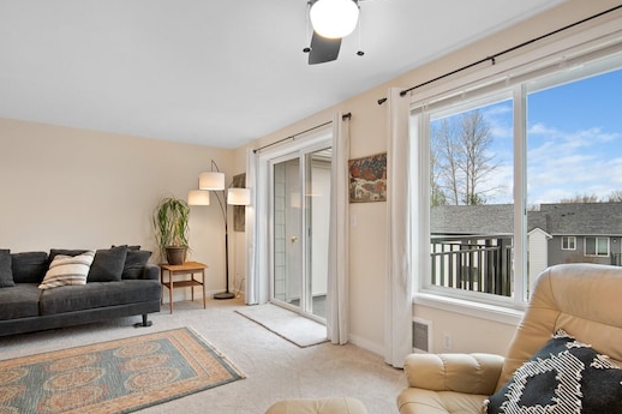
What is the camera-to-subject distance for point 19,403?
2.25 m

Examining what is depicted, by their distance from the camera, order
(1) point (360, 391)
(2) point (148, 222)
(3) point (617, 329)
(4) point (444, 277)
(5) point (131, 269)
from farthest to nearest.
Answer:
(2) point (148, 222) → (5) point (131, 269) → (4) point (444, 277) → (1) point (360, 391) → (3) point (617, 329)

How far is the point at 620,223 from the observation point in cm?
182

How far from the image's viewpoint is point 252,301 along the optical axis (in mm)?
4918

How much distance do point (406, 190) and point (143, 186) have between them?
4007 millimetres

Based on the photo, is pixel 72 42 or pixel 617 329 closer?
pixel 617 329

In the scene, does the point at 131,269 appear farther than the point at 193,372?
Yes

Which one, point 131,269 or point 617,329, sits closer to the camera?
point 617,329

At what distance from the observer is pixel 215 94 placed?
3.41 m

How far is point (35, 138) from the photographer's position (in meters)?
4.38

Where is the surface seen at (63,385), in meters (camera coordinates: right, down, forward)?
(-1.83, 1.33, 2.49)

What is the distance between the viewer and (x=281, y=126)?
179 inches

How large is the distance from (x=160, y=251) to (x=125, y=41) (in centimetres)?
345

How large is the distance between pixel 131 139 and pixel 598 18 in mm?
5240

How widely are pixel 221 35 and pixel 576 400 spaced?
269 cm

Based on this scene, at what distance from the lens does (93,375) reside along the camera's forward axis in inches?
104

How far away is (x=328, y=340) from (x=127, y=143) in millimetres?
3953

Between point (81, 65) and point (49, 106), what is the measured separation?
1.38m

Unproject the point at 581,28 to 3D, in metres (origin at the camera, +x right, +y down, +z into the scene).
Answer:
(1.53, -1.00, 1.87)

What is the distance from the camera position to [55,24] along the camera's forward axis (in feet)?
7.41

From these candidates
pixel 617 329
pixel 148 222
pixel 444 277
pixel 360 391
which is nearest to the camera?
pixel 617 329

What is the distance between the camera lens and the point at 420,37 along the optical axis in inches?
92.1

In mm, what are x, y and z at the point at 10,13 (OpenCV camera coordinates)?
(-1819, -1166, 2154)
